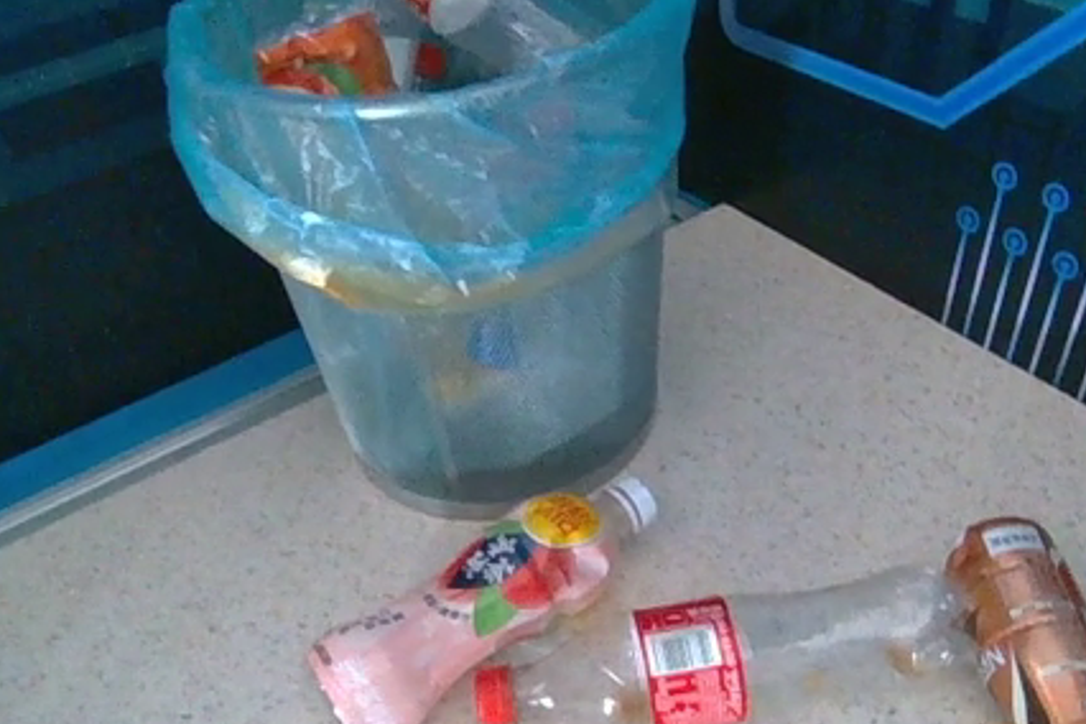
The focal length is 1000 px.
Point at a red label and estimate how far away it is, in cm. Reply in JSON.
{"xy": [687, 643], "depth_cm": 47.1}
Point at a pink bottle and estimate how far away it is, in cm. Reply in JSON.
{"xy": [539, 562], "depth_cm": 51.5}
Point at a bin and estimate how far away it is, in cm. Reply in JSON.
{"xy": [460, 240], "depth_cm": 44.9}
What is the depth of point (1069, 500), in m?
0.588
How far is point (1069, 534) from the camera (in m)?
0.571
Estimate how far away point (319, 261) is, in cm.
45.6
